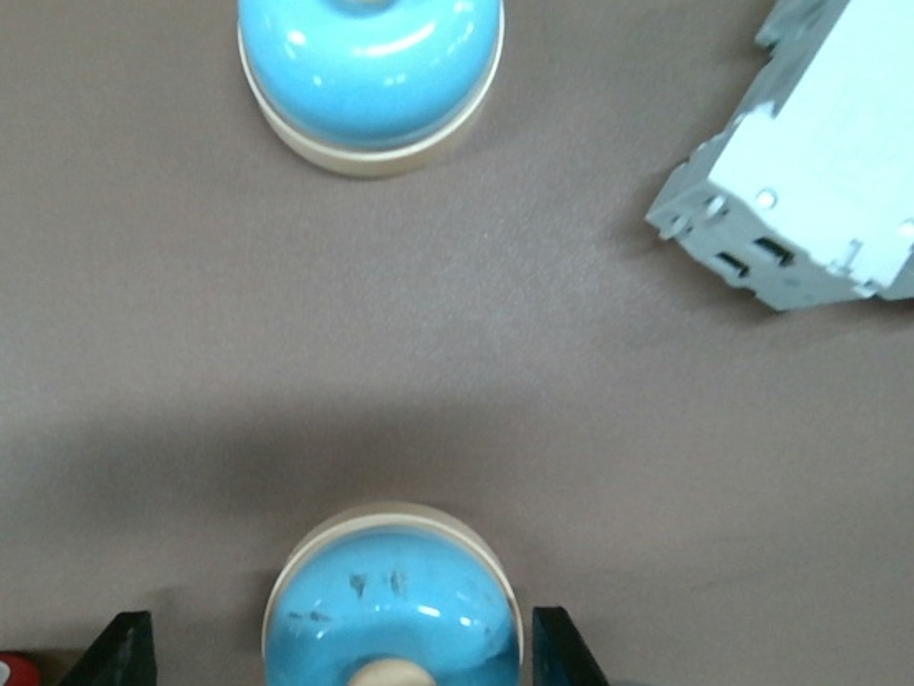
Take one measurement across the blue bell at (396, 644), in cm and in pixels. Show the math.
Physical span ≈ 5.8 cm
Opposite edges: (262, 644), (521, 644)
Span in pixels = 521 - 262 = 259 px
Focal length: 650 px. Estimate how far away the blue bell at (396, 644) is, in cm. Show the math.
Depth = focal length · physical span / span in pixels = 650 · 5.8 / 259 = 14.6 cm
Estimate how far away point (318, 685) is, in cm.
13.5
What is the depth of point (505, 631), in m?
0.14
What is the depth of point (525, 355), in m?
0.16
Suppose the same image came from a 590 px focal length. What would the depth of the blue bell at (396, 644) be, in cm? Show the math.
Depth = focal length · physical span / span in pixels = 590 · 5.8 / 259 = 13.2 cm
